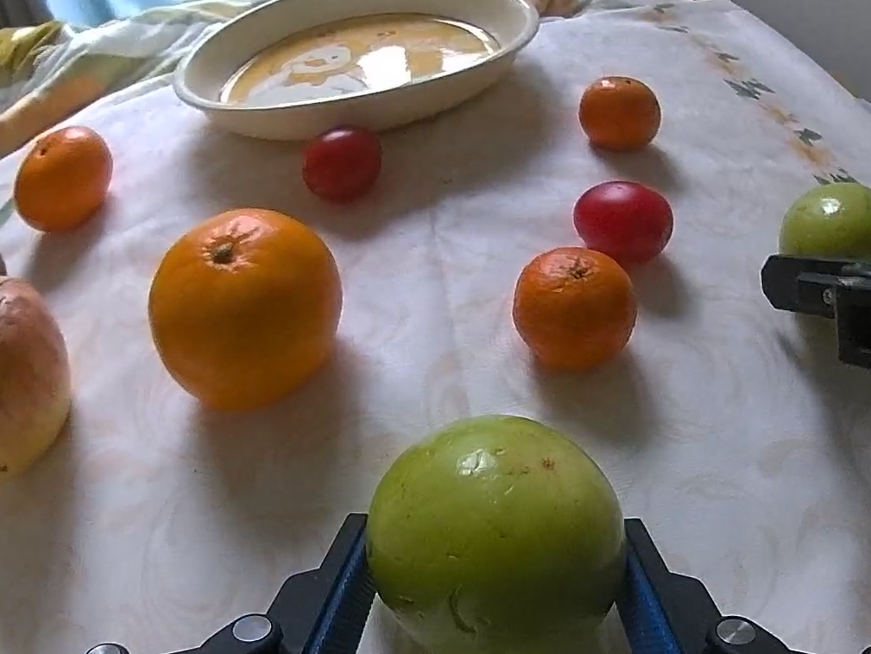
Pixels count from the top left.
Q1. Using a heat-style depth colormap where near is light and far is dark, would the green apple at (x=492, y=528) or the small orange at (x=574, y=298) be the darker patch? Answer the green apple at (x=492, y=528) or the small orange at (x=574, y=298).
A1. The small orange

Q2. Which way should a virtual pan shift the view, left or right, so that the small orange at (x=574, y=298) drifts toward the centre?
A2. Right

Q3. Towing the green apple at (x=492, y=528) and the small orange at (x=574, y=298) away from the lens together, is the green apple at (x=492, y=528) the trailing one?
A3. Yes

